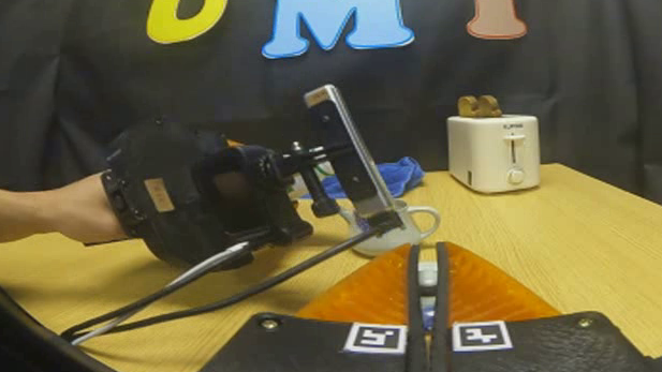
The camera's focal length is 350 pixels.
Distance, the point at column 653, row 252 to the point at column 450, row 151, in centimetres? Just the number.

53.3

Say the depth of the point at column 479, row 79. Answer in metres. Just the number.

0.688

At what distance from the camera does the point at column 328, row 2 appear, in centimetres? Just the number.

71.1

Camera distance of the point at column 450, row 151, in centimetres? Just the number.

71.4

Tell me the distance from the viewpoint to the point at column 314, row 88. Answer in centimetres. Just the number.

77.9

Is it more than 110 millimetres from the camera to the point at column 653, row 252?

yep

